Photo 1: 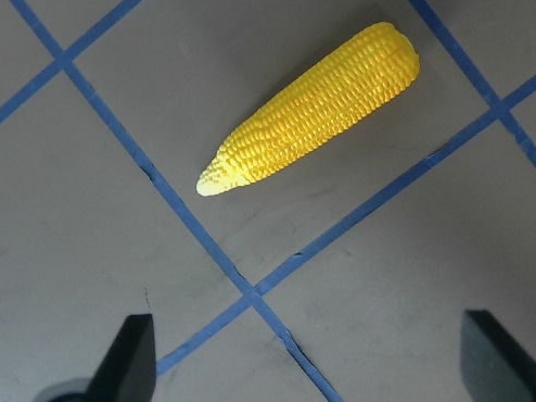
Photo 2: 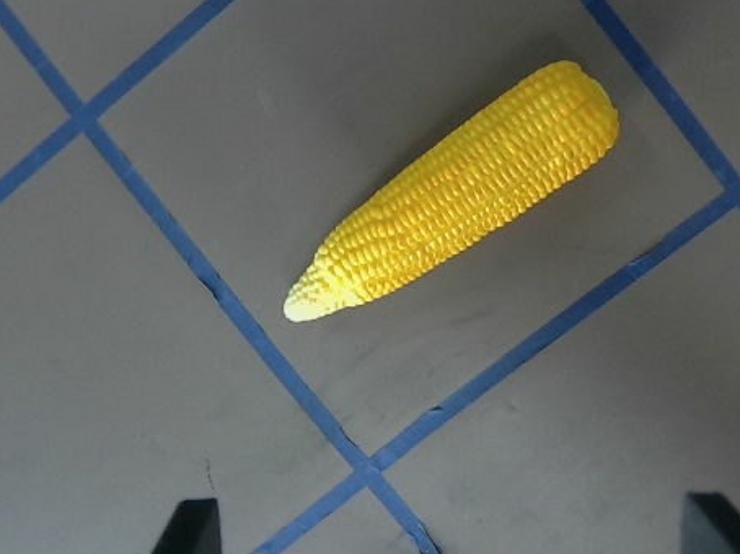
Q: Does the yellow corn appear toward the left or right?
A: right
